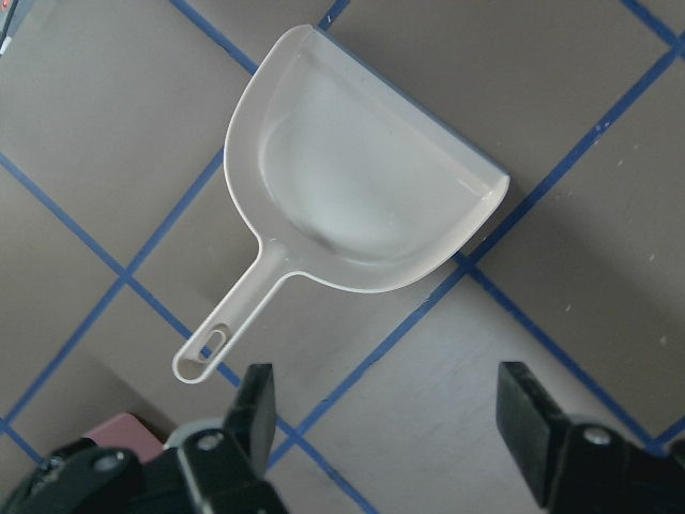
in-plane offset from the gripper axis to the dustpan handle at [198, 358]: 144 millimeters to the left and 98 millimeters down
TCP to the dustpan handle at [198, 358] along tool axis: 238 millimeters
